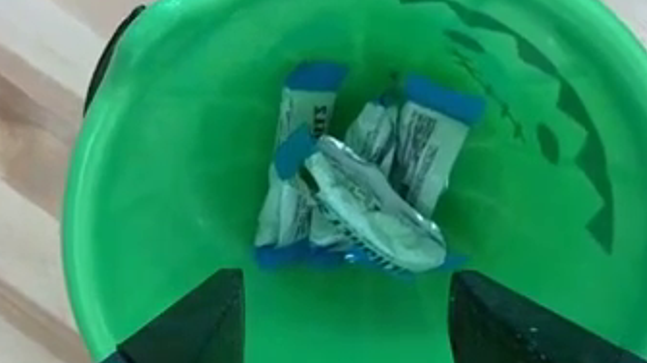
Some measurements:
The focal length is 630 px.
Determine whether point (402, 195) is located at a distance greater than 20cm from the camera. yes
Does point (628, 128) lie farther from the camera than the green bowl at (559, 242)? no
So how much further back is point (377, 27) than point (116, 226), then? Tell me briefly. 5.6cm more distance.
